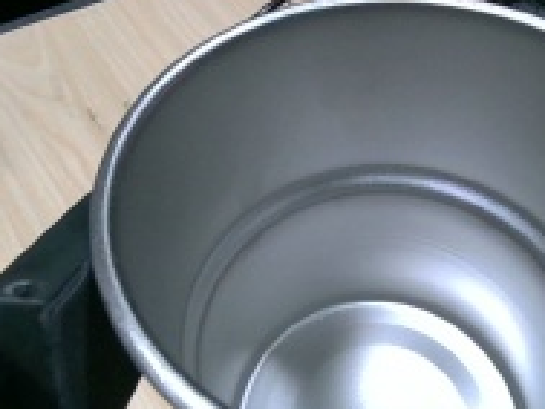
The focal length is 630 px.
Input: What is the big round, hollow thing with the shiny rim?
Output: A metal cup
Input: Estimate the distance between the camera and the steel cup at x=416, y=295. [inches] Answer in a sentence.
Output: The steel cup at x=416, y=295 has a depth from the camera of 5.1 inches.
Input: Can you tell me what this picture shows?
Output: It is a close view into an empty silver-grey metal cup above a light wood-grain surface, with a dark object at the lower left.
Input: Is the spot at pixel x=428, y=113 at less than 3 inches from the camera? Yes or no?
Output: no
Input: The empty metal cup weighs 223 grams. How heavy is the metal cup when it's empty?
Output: 223 grams
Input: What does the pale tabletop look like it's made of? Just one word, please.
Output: Wood
